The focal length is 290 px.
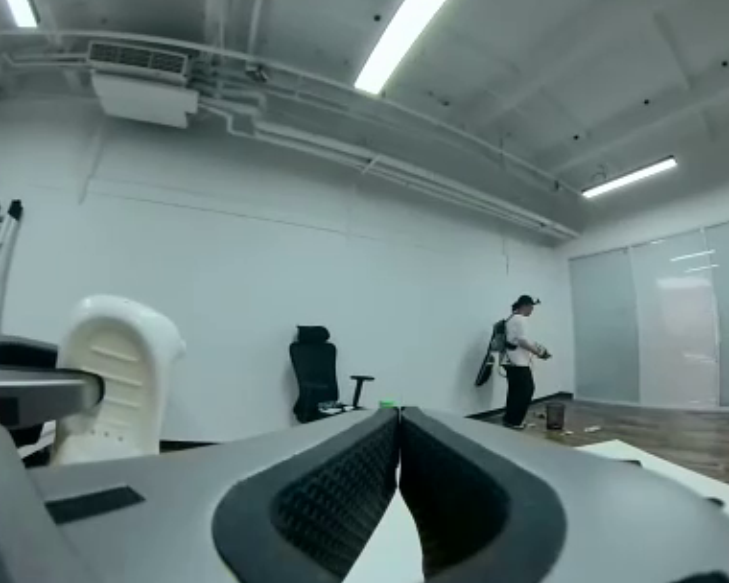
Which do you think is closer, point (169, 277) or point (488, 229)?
point (169, 277)

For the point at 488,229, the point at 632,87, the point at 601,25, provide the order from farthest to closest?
the point at 488,229 → the point at 632,87 → the point at 601,25

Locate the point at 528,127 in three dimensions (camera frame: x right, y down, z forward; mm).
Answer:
(2088, -2113, 2994)

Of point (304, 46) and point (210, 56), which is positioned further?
point (304, 46)

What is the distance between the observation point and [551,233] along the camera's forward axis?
12.619ft

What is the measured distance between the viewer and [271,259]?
263.9 cm

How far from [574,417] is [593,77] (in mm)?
4098

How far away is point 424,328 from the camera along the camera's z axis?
3.176 metres

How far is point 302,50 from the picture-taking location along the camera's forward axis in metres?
2.195

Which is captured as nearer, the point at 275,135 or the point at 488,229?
the point at 275,135

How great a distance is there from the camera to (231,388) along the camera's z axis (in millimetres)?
2402

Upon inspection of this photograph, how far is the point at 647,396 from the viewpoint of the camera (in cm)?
279.0

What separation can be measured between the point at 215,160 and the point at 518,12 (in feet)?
10.156

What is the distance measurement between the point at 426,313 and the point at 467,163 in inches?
81.80

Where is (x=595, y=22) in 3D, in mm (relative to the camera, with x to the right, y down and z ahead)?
(1942, -2324, 1377)

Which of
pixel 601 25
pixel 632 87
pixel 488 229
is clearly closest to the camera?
pixel 601 25

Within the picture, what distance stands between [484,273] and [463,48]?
2677 mm

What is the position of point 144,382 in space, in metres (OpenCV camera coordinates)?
(-0.153, 0.065, 0.177)

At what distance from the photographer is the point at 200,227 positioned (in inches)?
95.44

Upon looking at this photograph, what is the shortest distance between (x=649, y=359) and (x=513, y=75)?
13.415ft

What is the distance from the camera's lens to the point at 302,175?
282.6cm

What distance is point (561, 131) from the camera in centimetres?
290.5

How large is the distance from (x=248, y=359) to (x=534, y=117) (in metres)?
4.140
